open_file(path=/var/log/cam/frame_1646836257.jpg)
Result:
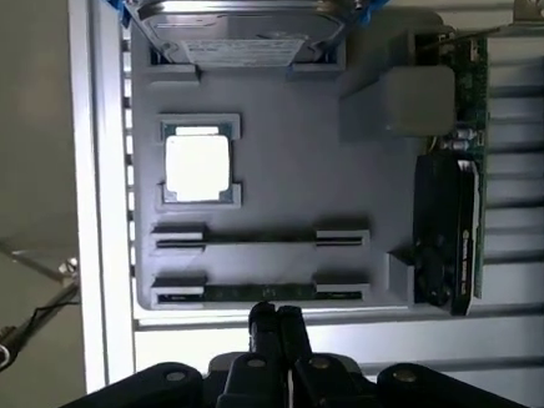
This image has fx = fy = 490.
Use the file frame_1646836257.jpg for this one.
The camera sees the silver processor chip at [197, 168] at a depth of 0.322 meters.
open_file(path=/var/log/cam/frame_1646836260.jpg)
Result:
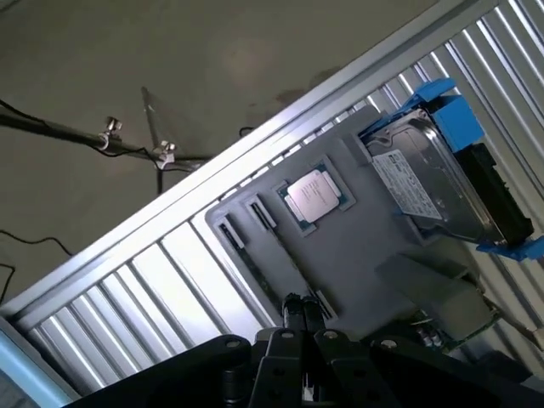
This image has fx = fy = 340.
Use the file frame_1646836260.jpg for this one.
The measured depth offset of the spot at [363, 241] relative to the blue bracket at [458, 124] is 0.154 meters.
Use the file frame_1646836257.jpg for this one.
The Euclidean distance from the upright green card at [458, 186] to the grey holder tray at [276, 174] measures 0.118 meters.
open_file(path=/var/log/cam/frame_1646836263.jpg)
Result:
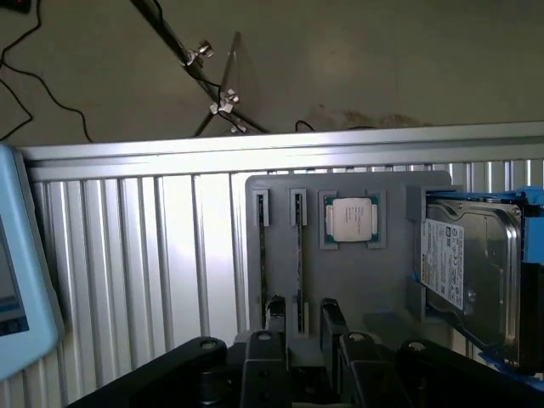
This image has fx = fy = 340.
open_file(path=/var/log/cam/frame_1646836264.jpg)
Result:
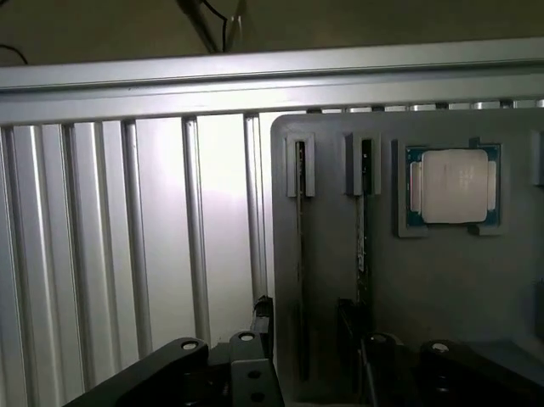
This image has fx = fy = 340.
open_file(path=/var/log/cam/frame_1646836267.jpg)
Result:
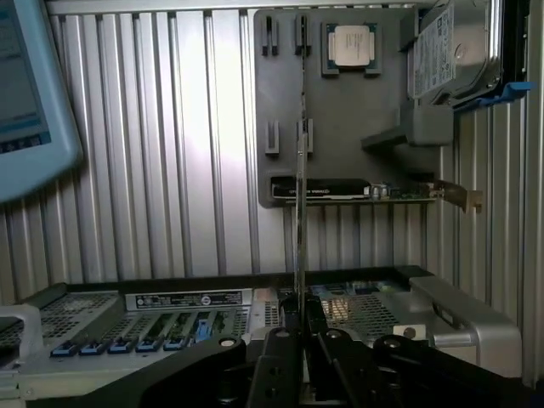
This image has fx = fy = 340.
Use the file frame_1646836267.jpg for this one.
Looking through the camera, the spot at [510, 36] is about 0.224 meters away.
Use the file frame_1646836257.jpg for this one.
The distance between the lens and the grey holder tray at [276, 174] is 0.340 meters.
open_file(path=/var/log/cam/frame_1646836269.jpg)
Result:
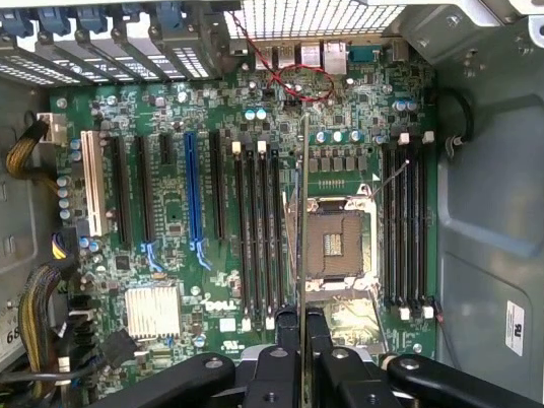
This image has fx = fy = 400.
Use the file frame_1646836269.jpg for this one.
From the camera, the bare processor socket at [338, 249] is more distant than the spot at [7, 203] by 0.067 meters.
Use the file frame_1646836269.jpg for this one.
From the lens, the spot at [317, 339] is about 0.125 meters away.
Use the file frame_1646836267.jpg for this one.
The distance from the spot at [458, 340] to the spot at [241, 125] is 0.287 meters.
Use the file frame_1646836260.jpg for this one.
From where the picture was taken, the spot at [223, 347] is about 0.099 meters away.
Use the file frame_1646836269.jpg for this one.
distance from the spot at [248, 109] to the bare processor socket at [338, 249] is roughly 0.142 meters
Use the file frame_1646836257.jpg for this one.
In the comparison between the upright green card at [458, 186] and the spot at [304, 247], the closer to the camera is the upright green card at [458, 186].
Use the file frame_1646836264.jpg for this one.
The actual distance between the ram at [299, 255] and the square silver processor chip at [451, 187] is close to 0.094 meters.
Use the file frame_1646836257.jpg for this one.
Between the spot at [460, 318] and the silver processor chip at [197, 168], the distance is 0.219 meters.
